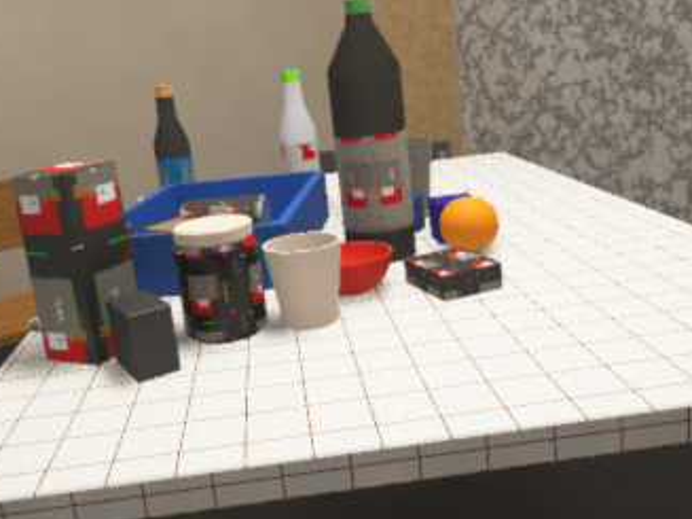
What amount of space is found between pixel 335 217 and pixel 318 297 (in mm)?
509

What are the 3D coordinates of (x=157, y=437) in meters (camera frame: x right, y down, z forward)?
(-0.137, 0.130, 0.572)

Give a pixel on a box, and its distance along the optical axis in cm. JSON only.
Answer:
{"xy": [142, 335], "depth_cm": 66.6}

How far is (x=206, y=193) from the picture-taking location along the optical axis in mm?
1257

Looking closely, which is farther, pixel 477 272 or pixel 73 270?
pixel 477 272

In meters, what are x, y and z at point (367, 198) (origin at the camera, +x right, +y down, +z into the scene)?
(0.025, -0.073, 0.935)

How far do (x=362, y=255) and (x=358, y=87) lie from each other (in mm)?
192

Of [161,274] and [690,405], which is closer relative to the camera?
[690,405]

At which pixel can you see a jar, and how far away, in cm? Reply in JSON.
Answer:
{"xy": [219, 278], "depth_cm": 72.3}

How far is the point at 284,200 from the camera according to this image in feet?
4.095

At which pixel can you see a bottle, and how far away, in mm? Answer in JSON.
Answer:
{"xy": [297, 128], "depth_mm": 1263}

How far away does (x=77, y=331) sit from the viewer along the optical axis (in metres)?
0.721

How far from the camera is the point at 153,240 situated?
0.898 metres

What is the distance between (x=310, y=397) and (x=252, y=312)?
157 mm

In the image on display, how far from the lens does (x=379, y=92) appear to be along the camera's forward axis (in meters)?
0.904

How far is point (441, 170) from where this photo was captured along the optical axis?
1566mm

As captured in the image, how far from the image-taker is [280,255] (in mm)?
733

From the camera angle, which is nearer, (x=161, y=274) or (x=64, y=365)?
(x=64, y=365)

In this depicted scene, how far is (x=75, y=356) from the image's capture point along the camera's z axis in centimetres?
73.1

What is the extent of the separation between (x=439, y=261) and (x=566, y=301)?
0.139m
